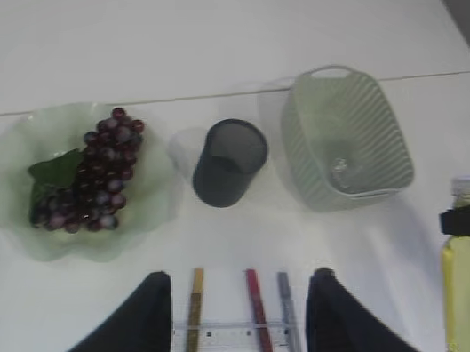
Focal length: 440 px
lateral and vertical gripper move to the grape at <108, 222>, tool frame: Left: 6 inches / down: 6 inches.
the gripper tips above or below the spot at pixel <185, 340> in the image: Above.
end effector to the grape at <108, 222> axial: 15 inches.
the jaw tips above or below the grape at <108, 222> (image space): Below.
